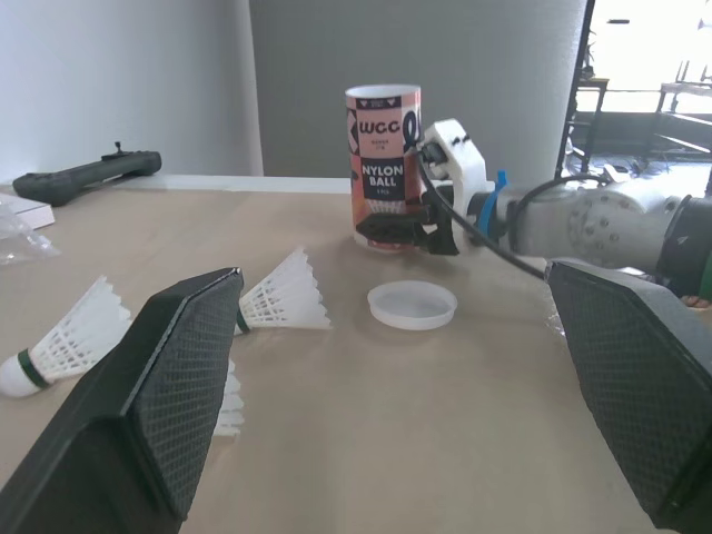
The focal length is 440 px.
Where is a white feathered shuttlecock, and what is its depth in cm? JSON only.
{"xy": [230, 416], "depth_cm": 23.8}
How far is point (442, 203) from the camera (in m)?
0.380
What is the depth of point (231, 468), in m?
0.207
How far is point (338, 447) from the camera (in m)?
0.220
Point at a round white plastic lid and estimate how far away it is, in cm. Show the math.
Pixel: (408, 305)
Edges: (369, 305), (456, 305)
Size in the image = 456 - 369 = 87 px
Real size ≈ 6.7 cm
Distance = focal length × real size / size in the image = 440 × 6.7 / 87 = 33.9 cm
